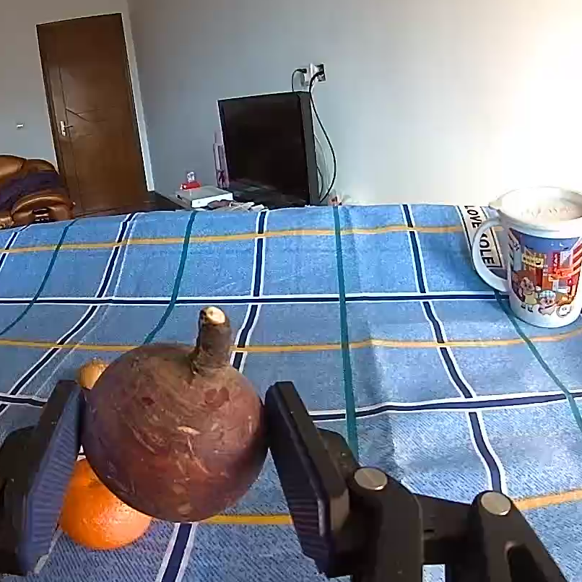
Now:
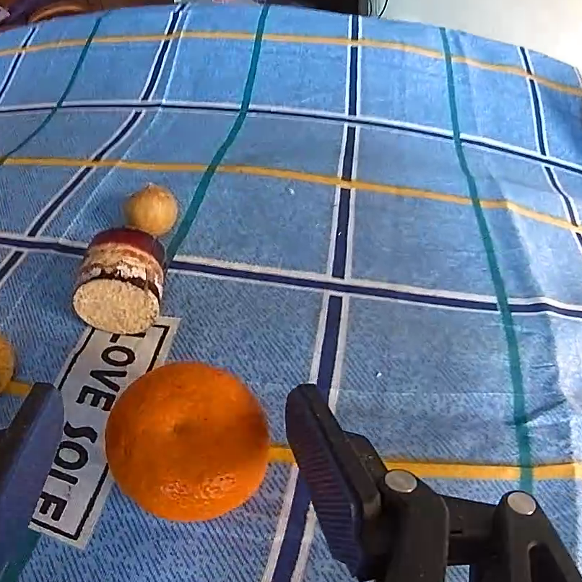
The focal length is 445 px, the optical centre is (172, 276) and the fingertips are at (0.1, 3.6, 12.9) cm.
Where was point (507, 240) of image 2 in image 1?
[365, 368]
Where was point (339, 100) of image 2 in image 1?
[247, 285]
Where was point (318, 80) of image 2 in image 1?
[231, 271]
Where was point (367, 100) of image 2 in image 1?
[269, 282]
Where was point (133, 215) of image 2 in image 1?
[82, 379]
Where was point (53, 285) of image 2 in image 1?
[27, 424]
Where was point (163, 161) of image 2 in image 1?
[109, 343]
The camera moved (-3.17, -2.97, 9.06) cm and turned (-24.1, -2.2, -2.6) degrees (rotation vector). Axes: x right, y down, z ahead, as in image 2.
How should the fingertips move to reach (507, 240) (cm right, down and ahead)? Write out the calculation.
Same point in image 1: (365, 368)
Lens distortion: too large to triangulate
Estimated depth ≈ 17.7 cm
Right of the camera ≈ 17.0 cm
Down from the camera ≈ -1.8 cm
From the fingertips = (right, down, depth) - fingertips = (17.0, -1.8, 17.7) - (0.1, 3.6, 12.9) = (16.9, -5.4, 4.8) cm
Is that point where the fingertips would close? no
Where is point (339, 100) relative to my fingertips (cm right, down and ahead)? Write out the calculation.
Same point in image 1: (247, 285)
Lens distortion: too large to triangulate
Estimated depth ≈ 28.2 cm
Right of the camera ≈ 11.9 cm
Down from the camera ≈ -12.5 cm
From the fingertips = (right, down, depth) - fingertips = (11.9, -12.5, 28.2) - (0.1, 3.6, 12.9) = (11.8, -16.1, 15.3) cm
Is that point where the fingertips would close? no
